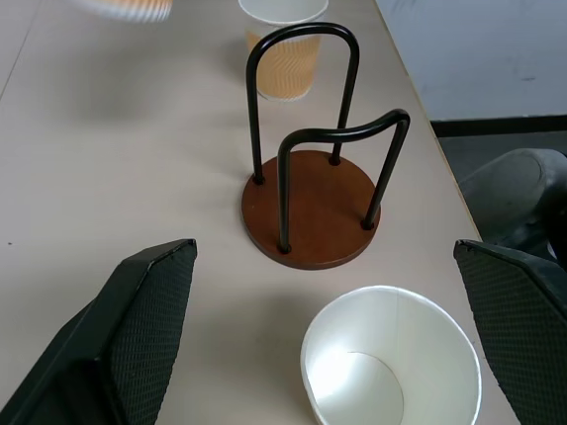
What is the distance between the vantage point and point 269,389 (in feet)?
0.764

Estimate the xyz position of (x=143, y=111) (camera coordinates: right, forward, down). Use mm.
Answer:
(-129, 360, -94)

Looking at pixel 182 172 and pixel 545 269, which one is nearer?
pixel 545 269

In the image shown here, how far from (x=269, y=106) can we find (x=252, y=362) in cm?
23.1

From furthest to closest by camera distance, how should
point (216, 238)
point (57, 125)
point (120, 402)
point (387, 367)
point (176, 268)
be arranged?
point (57, 125)
point (216, 238)
point (387, 367)
point (176, 268)
point (120, 402)

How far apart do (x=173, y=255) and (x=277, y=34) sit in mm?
176

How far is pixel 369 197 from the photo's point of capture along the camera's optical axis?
11.72 inches

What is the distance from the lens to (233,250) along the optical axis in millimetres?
284

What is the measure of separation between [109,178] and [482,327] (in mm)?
302

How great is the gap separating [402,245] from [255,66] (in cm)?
16.3

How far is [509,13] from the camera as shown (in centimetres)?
95.3

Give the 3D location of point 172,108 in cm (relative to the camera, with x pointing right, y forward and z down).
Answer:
(-10.3, 36.2, -9.7)

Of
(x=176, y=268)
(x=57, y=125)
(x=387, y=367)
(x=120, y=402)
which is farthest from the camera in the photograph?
(x=57, y=125)

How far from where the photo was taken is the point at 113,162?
0.328m

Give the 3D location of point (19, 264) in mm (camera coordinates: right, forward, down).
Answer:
(-192, 279, 38)

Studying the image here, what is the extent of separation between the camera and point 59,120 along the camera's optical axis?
354 millimetres

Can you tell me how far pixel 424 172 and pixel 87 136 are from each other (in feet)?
0.959

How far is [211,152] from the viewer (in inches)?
13.18

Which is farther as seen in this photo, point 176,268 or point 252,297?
point 252,297

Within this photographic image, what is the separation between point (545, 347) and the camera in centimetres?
6.8

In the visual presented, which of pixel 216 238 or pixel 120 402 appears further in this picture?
pixel 216 238

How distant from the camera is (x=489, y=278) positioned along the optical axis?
0.287 ft

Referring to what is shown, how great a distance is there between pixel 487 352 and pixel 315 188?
0.222 m
